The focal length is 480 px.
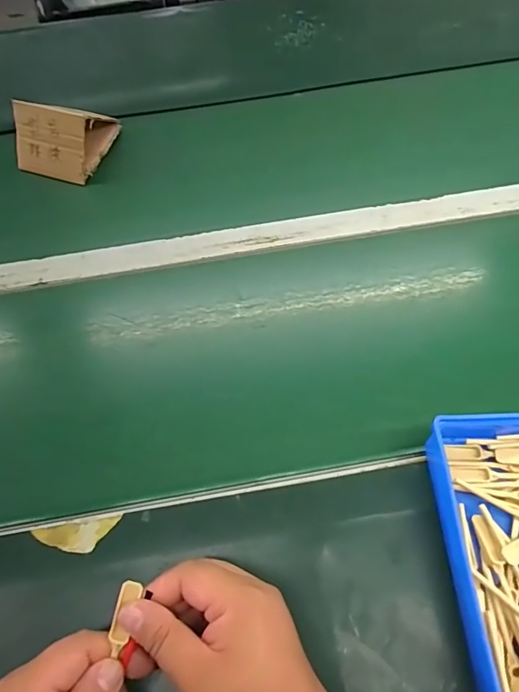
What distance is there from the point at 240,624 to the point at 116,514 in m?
0.151

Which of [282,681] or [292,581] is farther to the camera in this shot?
[292,581]

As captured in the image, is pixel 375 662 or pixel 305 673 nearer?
pixel 305 673

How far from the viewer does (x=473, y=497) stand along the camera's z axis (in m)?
0.373

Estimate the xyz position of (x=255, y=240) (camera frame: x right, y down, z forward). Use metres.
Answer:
(-0.005, -0.121, 0.543)

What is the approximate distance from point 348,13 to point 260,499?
82.4cm

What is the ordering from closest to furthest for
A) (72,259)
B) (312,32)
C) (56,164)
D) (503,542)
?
1. (503,542)
2. (72,259)
3. (56,164)
4. (312,32)

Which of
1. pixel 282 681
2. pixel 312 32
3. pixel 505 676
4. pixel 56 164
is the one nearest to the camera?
pixel 282 681

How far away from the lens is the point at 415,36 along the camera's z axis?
751 mm

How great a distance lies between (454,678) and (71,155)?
63.7cm

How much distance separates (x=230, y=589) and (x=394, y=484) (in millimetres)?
171

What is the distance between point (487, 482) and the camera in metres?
0.377

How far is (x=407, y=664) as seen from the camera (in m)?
0.331

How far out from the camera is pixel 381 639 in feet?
1.110

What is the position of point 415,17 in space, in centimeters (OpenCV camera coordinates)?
(24.9, -53.0, 77.3)

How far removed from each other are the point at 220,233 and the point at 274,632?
0.404 m

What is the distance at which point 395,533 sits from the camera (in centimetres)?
37.1

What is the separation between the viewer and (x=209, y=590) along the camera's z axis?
28.4 centimetres

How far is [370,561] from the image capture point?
0.361 m

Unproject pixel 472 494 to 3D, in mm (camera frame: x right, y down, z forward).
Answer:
(160, 112, 374)

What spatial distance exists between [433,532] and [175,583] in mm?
200

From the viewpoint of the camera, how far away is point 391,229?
55.6 centimetres

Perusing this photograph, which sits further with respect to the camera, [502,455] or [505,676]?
[502,455]
